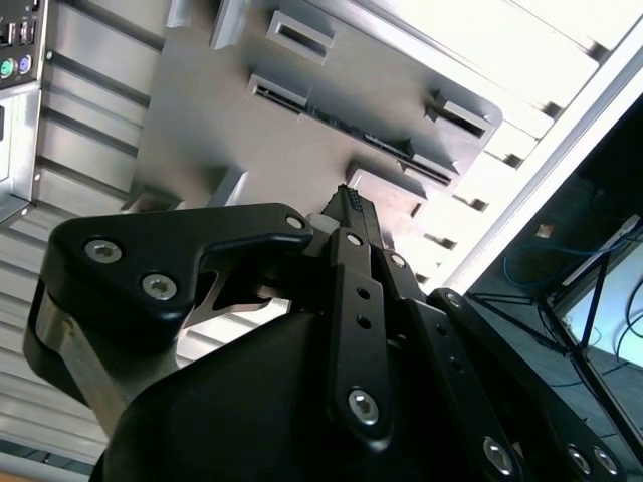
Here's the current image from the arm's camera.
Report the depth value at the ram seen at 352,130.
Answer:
256 mm
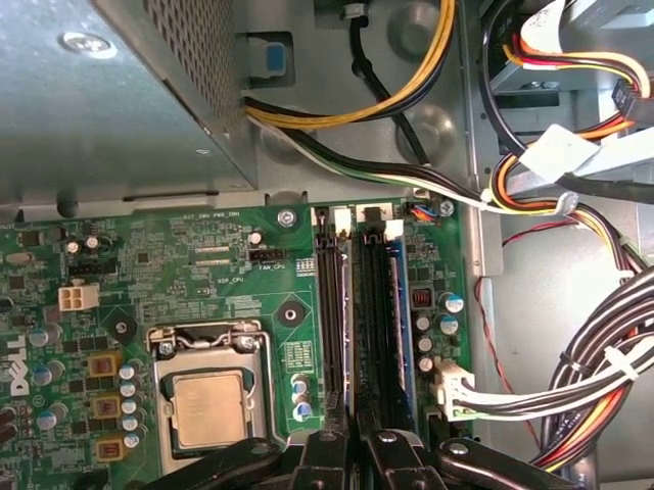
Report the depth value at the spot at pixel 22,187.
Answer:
146 mm
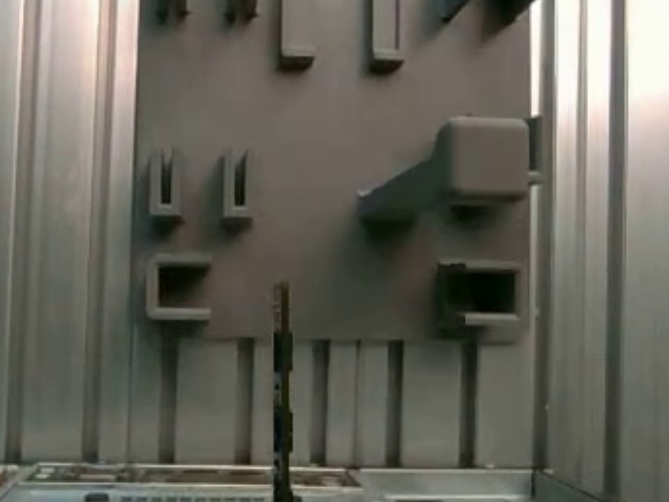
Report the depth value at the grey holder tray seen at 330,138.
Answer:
406 mm
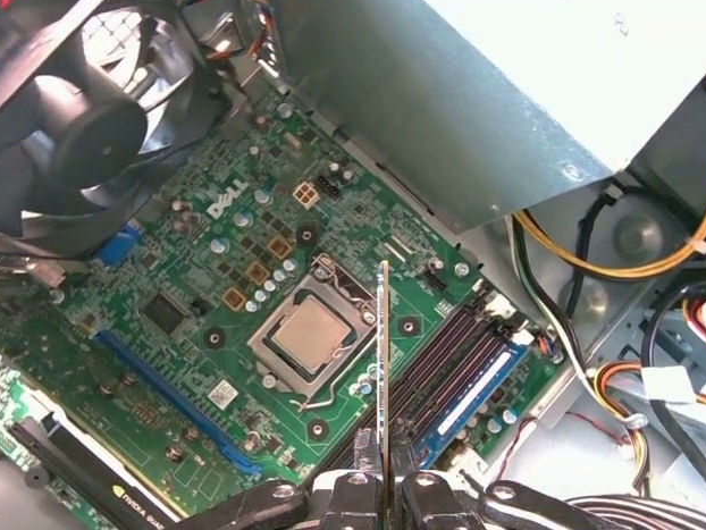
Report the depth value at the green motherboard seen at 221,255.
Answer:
247 mm
